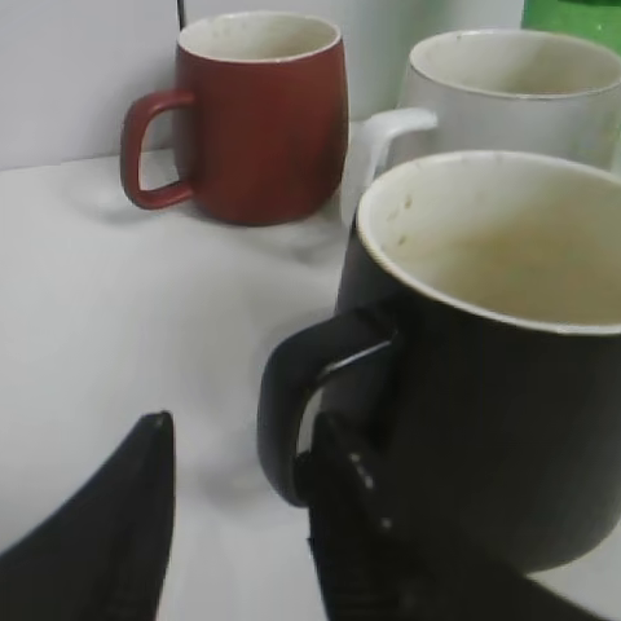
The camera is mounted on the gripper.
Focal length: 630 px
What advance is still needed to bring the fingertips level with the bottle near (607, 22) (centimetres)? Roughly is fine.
21 cm

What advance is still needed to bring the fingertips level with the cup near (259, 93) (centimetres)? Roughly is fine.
19 cm

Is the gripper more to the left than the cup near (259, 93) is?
yes

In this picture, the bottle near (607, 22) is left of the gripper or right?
right

